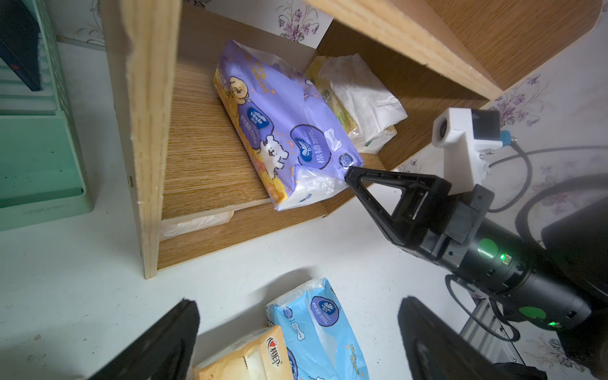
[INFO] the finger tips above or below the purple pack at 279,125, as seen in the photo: below
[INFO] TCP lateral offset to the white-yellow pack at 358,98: right 6.8 cm
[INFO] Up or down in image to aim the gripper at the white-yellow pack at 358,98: up
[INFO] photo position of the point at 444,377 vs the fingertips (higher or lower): lower
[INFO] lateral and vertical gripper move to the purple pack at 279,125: left 1.8 cm and up 5.0 cm
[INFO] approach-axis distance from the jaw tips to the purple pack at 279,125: 12.4 cm
